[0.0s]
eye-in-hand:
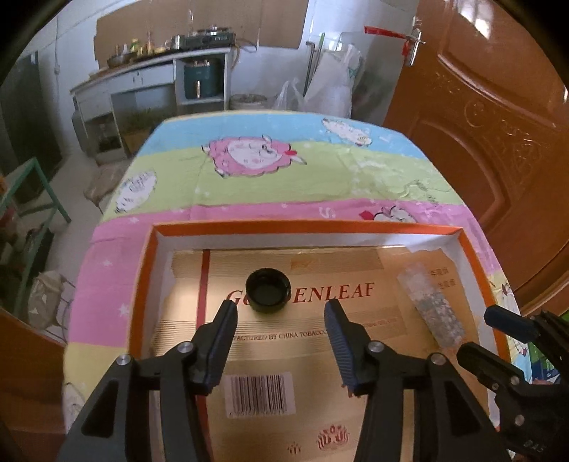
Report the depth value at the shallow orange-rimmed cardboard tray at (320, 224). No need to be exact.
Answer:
16 cm
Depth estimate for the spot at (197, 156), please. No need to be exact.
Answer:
25 cm
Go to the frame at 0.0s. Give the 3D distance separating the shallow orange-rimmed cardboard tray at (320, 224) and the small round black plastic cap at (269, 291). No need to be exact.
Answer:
6 cm
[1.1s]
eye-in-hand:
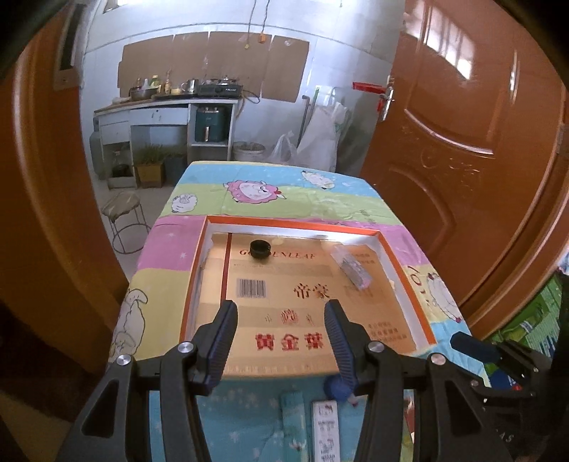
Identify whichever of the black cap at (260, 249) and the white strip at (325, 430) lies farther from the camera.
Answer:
The black cap
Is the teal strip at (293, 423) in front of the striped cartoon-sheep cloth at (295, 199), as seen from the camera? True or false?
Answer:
True
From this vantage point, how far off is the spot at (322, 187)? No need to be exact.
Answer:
54 cm
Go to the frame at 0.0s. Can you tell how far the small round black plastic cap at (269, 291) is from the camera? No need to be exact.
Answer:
15 cm
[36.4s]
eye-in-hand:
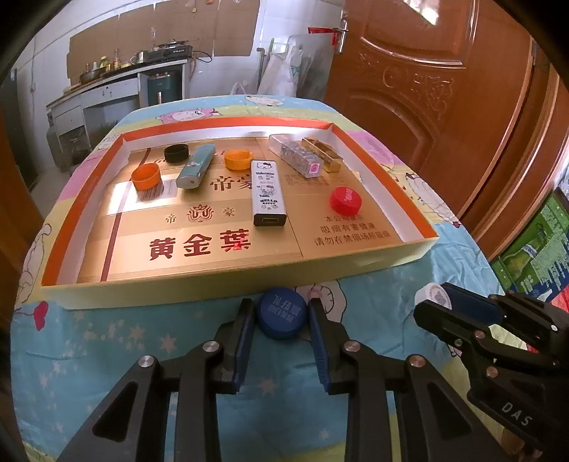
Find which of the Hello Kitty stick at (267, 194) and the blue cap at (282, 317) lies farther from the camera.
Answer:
The Hello Kitty stick
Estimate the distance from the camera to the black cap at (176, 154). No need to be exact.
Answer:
20 cm
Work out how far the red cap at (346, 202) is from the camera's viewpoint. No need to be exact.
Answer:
19 cm
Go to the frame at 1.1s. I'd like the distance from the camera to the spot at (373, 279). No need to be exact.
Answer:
32 cm
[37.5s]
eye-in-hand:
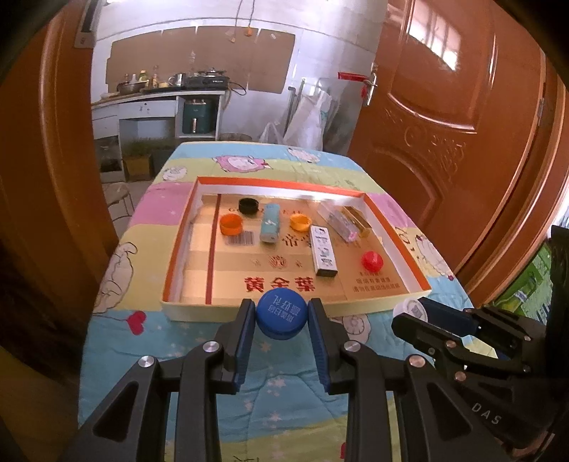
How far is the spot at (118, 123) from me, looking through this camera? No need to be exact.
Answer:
111 cm
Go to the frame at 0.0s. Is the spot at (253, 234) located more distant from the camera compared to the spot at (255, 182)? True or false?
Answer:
False
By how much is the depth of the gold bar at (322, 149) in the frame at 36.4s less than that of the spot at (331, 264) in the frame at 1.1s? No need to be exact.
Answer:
8 cm
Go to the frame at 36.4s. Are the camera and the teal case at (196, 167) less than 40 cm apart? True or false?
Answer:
True
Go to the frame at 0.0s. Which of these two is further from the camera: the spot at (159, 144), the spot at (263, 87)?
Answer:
The spot at (263, 87)
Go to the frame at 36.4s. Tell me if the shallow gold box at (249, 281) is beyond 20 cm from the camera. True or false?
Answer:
False
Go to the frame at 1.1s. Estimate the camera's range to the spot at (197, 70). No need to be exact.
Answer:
133 cm
